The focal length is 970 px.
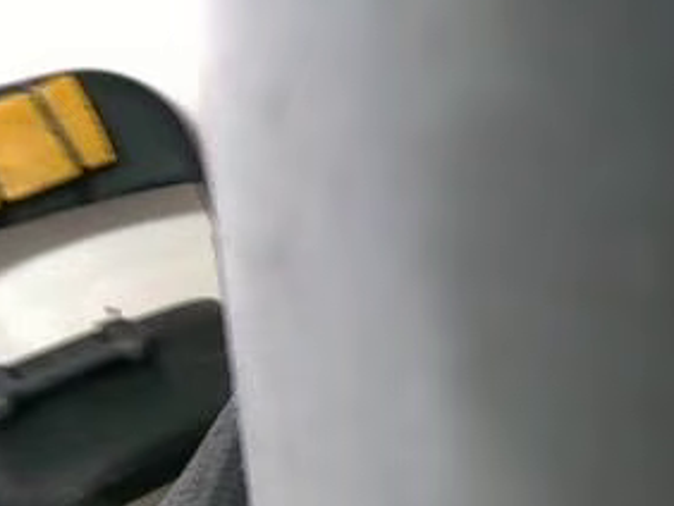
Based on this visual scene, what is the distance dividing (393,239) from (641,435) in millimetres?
29

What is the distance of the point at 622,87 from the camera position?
0.277 feet

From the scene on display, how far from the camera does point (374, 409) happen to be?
0.093m

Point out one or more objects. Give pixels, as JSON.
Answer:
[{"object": "folding chair", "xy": [27, 280]}]

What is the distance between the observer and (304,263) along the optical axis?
10.6cm

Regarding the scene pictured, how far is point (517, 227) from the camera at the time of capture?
83mm

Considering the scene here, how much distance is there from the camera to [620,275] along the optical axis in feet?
0.261

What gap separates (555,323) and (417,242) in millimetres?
16

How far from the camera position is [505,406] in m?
0.081

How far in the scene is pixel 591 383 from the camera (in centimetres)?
7.7

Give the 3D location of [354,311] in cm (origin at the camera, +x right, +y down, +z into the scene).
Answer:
(0.2, 0.6, 9.6)

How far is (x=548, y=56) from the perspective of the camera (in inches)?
3.38

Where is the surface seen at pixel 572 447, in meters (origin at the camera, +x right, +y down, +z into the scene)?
(0.019, 0.016, 0.078)
